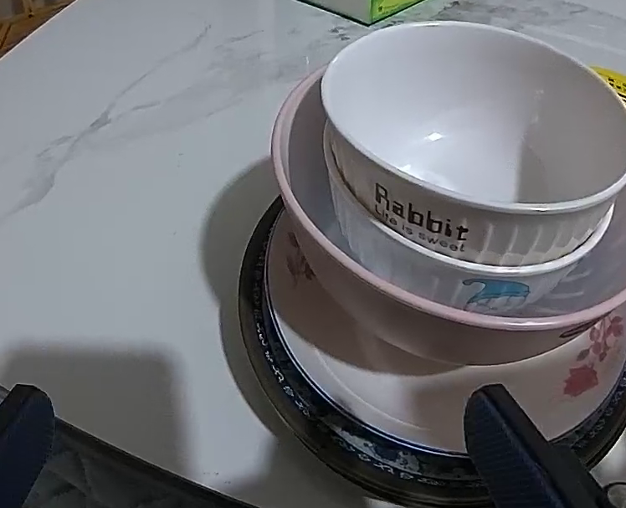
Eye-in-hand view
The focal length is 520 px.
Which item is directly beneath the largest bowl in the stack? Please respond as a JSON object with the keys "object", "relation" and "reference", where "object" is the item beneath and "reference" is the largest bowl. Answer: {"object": "floral plate", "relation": "under", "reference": "largest bowl"}
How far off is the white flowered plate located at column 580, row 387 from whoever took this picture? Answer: 19.2cm
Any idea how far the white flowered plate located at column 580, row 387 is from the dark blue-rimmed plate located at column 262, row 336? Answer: 13.6cm
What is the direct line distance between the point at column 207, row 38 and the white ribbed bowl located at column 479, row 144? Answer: 30.8cm
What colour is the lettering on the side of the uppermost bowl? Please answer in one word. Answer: Black
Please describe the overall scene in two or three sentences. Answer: A stack of bowls and plates rests on a pale, marble-patterned surface, casting soft shadows to its left. Smaller ribbed bowls are nested inside a larger bowl, which sits on plates with decorative patterns. Two dark gripper fingers are visible along the lower part of the view.
